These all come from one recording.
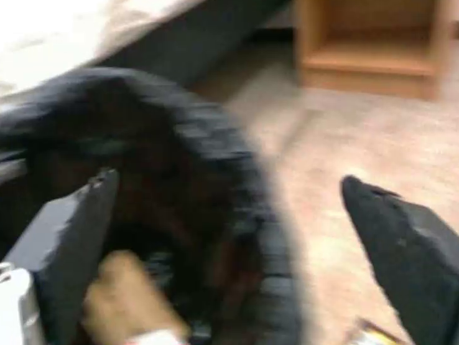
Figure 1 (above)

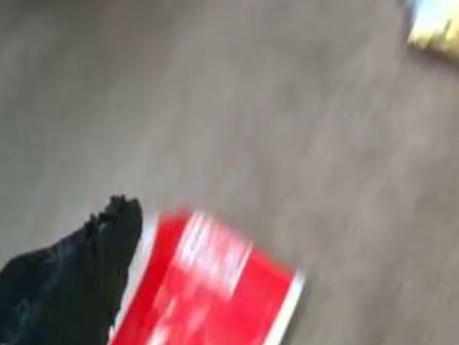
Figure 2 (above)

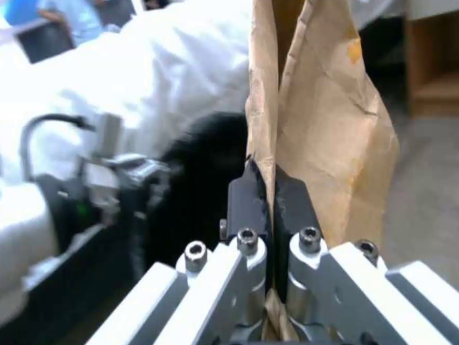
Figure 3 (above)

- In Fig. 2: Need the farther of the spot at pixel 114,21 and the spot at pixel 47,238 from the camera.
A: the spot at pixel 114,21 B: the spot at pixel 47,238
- A
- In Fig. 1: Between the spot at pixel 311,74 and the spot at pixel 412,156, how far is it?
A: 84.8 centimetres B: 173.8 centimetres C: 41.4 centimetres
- C
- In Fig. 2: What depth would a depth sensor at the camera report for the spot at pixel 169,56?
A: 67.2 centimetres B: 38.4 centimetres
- B
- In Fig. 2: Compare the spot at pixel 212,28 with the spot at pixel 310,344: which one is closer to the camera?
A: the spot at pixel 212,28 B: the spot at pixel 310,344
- B
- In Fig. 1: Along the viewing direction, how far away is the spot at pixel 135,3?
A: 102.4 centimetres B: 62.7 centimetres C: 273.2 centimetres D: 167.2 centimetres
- B
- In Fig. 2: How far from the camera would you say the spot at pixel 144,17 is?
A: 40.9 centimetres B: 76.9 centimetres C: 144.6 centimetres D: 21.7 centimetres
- A
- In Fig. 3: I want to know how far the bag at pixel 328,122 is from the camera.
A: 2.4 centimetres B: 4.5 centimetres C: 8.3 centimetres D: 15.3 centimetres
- D
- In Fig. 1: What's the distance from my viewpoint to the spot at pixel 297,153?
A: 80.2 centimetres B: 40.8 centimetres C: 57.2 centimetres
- A
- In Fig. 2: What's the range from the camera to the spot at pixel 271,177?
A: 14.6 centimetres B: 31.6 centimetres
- B
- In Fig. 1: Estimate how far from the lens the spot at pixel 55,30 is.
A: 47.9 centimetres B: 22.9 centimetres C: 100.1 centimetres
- A
